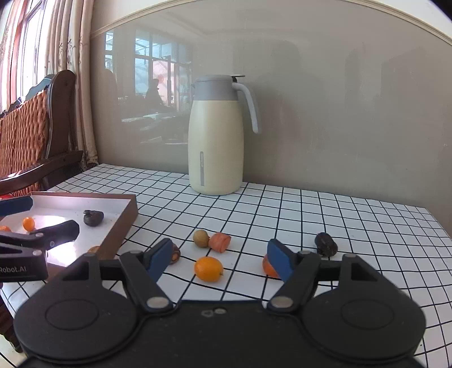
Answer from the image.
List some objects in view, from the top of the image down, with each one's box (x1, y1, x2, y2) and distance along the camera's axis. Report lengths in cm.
cream thermos jug: [188, 75, 259, 195]; 43.7 cm
white shallow box: [0, 192, 138, 268]; 39.2 cm
dark dried fruit: [83, 210, 104, 227]; 34.4 cm
small brown ball: [193, 229, 210, 248]; 31.4 cm
dark dried fruit: [315, 232, 338, 257]; 27.5 cm
dark dried fruit: [170, 243, 181, 264]; 28.5 cm
orange-red fruit: [262, 254, 280, 278]; 25.8 cm

